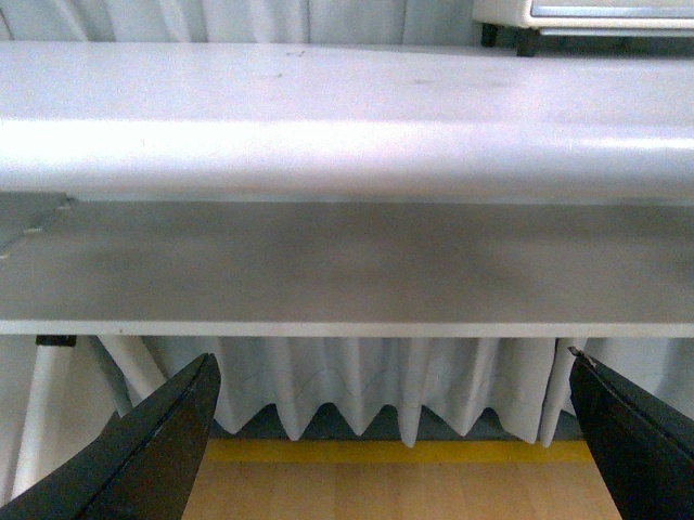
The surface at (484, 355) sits 77.9 cm from the camera.
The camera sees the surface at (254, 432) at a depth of 88.2 cm.
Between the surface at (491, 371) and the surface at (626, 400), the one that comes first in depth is the surface at (626, 400).
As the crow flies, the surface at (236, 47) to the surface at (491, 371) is 68.2 cm.
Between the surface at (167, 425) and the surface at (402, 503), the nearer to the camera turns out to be the surface at (167, 425).
